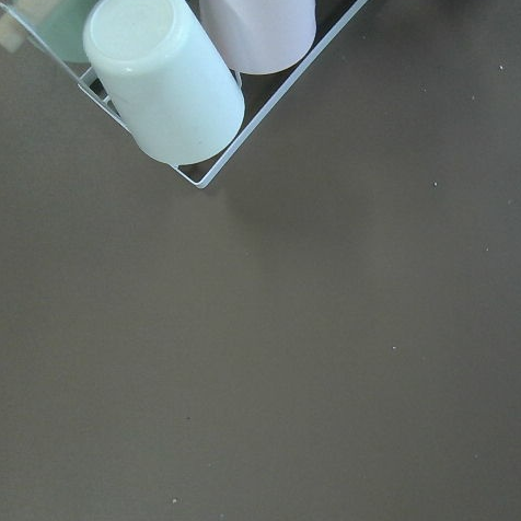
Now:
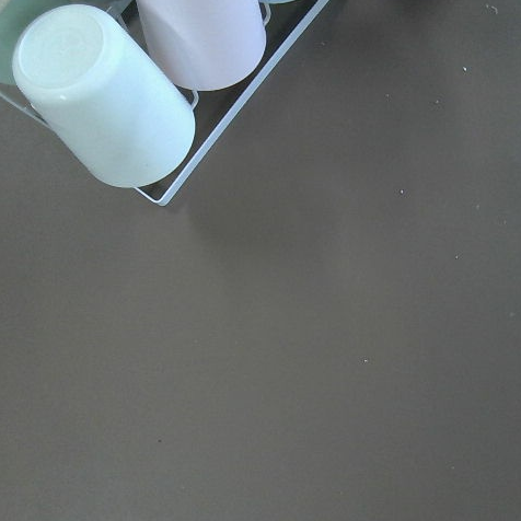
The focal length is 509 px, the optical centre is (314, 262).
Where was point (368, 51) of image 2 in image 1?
[407, 47]
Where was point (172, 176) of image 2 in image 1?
[214, 159]
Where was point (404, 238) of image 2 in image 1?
[436, 229]
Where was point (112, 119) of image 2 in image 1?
[173, 95]
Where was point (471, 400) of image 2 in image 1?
[495, 390]
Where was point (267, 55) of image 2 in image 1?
[314, 43]
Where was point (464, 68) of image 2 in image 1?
[500, 66]
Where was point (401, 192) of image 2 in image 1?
[434, 184]
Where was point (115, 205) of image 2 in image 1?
[155, 185]
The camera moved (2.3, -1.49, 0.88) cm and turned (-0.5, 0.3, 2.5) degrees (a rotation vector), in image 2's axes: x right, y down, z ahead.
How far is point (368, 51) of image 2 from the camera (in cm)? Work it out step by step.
Match in image 1: (407, 47)
Lens distortion: small
With the camera's turn undone = (407, 47) rotated by (0.5, -0.3, -2.5) degrees = (395, 38)
Disparity in x = 395 − 368 = 27 px
Pixels from centre = 395 − 314 = 81 px
Depth = (focal length × move right − pixels from centre × move ahead) / disparity = (509 × 2.3 − 81 × 0.88) / 27 = (1170.7 − 71.28) / 27 = 1099.42 / 27 = 40.7 cm
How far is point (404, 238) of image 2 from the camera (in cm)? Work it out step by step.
Match in image 1: (436, 229)
Lens distortion: small
With the camera's turn undone = (436, 229) rotated by (0.5, -0.3, -2.5) degrees = (432, 219)
Disparity in x = 432 − 404 = 28 px
Pixels from centre = 432 − 314 = 118 px
Depth = (focal length × move right − pixels from centre × move ahead) / disparity = (509 × 2.3 − 118 × 0.88) / 28 = (1170.7 − 103.84) / 28 = 1066.86 / 28 = 38.1 cm
